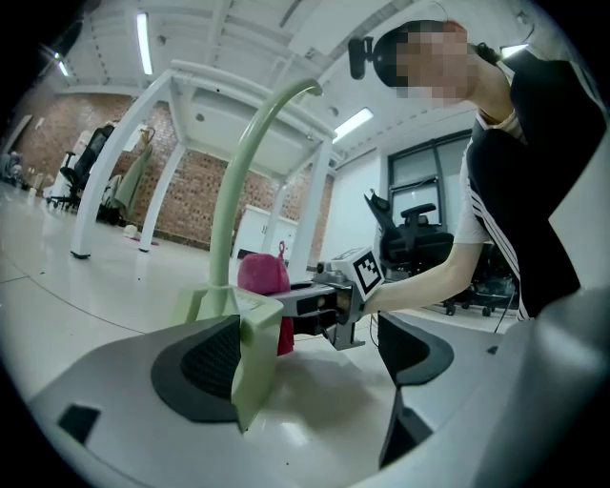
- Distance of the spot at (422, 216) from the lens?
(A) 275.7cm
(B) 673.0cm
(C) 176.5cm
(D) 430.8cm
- (C)
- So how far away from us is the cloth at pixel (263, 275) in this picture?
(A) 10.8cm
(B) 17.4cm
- (B)
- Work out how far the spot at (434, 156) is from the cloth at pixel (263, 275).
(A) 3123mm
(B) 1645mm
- (A)
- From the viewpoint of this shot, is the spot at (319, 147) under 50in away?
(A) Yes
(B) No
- (A)
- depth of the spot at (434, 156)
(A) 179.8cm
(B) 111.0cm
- (A)
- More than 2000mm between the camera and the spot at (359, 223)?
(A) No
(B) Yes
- (B)
